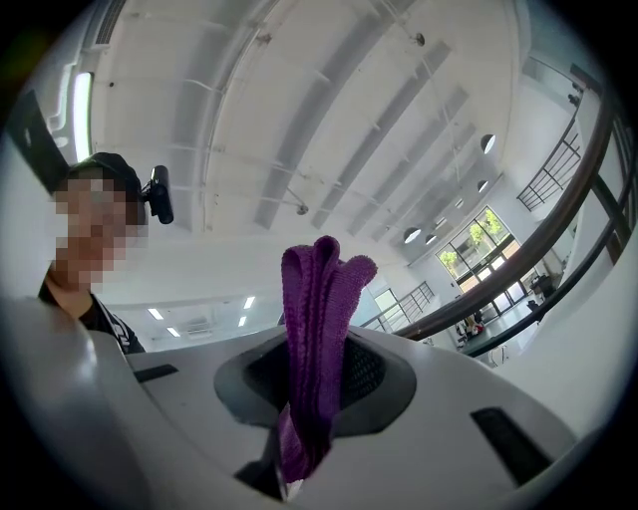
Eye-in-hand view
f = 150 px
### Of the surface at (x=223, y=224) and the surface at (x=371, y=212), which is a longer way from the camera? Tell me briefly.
The surface at (x=371, y=212) is the more distant one.

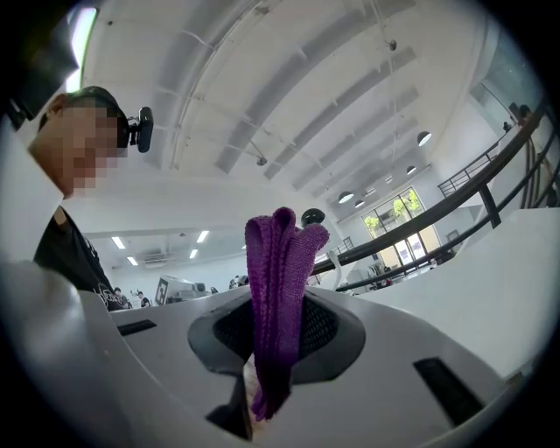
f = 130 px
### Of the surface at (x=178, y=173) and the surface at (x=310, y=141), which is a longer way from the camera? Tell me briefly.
The surface at (x=310, y=141) is the more distant one.

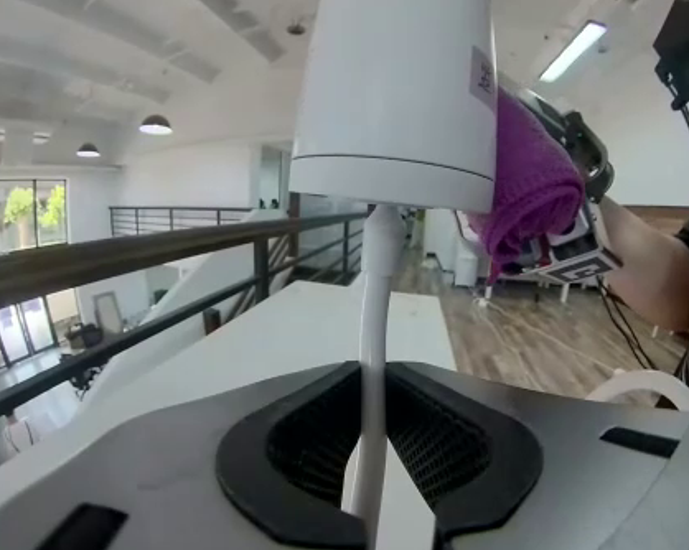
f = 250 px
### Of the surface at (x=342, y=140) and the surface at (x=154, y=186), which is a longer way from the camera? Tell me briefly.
The surface at (x=154, y=186) is the more distant one.

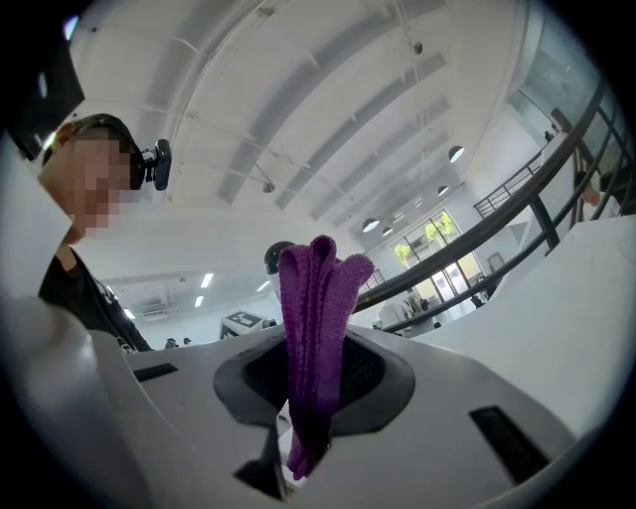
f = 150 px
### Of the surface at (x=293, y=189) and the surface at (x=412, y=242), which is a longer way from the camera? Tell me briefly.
The surface at (x=412, y=242) is the more distant one.

